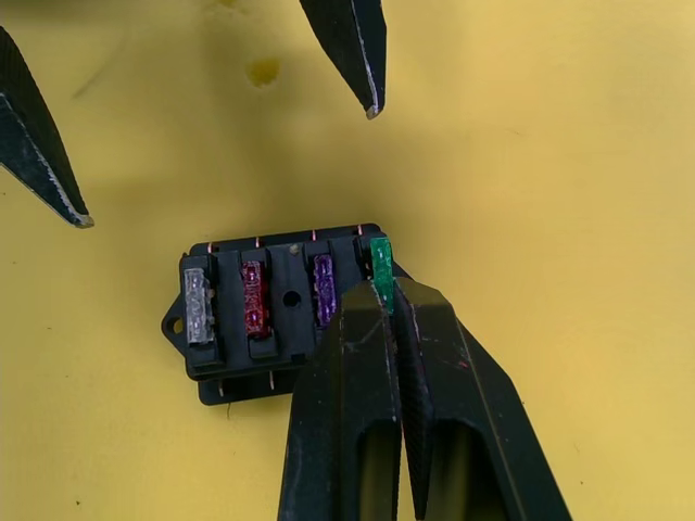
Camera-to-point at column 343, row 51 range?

about 107 mm

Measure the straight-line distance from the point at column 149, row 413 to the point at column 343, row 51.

about 117 mm

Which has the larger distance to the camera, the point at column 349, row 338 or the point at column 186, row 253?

the point at column 186, row 253

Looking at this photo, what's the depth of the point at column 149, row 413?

about 128 mm

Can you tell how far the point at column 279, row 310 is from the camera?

about 125 mm

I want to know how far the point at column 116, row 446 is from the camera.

about 125 mm

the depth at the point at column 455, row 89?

about 165 mm

